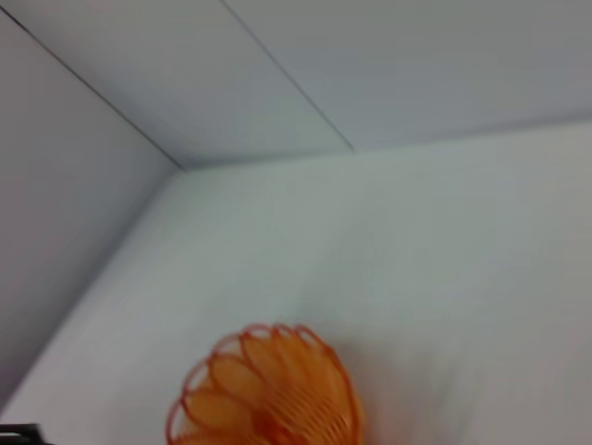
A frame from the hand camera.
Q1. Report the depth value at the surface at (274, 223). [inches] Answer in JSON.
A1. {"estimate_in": 25.5}

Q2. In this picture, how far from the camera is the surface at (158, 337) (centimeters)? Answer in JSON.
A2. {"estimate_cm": 65.6}

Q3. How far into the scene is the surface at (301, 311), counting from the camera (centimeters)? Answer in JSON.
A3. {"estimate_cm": 52.2}

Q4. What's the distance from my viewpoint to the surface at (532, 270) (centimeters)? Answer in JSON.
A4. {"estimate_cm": 39.0}

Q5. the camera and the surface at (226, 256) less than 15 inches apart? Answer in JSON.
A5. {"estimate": false}

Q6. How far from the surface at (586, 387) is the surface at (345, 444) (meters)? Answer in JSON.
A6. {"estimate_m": 0.142}

